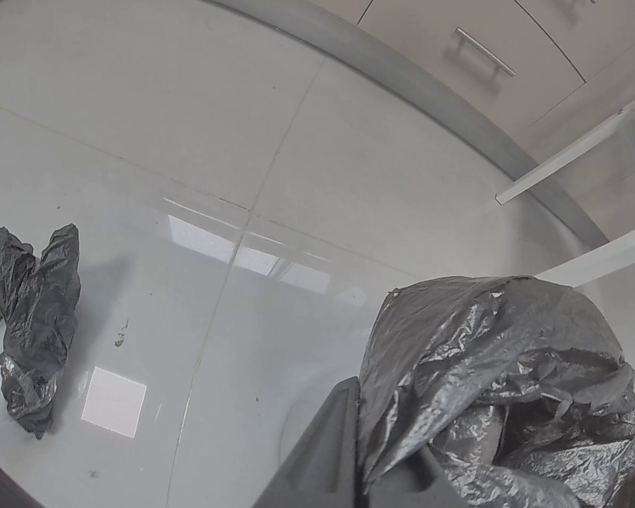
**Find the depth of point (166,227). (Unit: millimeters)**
approx. 293 millimeters

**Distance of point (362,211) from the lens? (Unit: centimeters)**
approx. 41.3 centimeters

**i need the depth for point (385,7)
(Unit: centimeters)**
approx. 38.6 centimeters

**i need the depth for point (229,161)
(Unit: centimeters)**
approx. 35.4 centimeters

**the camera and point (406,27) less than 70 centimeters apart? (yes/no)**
yes

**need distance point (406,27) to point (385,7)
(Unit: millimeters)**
approx. 55 millimeters

